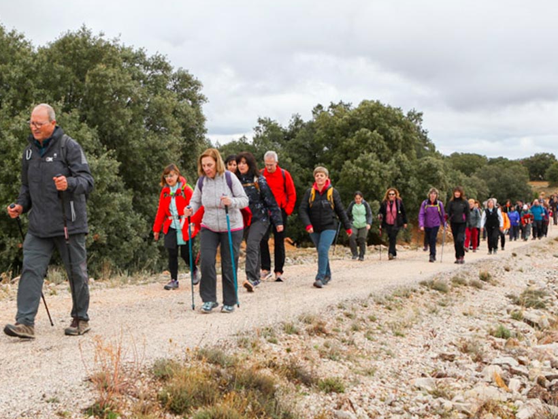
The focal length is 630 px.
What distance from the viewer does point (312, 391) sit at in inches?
264

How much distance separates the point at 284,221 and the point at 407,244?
17.9 metres

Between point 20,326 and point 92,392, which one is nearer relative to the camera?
point 92,392

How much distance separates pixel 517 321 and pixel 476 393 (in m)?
5.07

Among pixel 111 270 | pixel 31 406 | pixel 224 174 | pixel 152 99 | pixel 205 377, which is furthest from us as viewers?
pixel 152 99

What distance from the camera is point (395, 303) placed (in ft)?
36.9

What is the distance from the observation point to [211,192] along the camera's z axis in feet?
28.6

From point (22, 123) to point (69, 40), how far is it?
774 centimetres

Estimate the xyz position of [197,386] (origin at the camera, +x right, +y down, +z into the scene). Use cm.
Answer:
(-75, 162, 574)

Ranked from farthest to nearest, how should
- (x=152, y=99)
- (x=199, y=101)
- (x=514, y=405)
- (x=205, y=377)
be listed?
(x=199, y=101), (x=152, y=99), (x=514, y=405), (x=205, y=377)

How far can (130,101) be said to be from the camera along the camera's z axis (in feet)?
84.6

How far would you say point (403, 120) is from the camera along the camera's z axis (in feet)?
145

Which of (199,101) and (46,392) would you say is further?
(199,101)

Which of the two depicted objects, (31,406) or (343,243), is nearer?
(31,406)

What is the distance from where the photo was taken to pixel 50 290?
36.0ft

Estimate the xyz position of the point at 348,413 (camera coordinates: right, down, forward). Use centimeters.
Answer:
(65, 197, 620)

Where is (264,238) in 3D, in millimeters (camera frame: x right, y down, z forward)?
(-322, 582, 12927)

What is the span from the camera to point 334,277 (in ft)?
46.6

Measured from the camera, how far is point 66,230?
6744 millimetres

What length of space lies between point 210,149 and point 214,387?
12.0 feet

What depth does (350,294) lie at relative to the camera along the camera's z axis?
11.4m

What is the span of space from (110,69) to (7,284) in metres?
14.2

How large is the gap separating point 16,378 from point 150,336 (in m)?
2.05
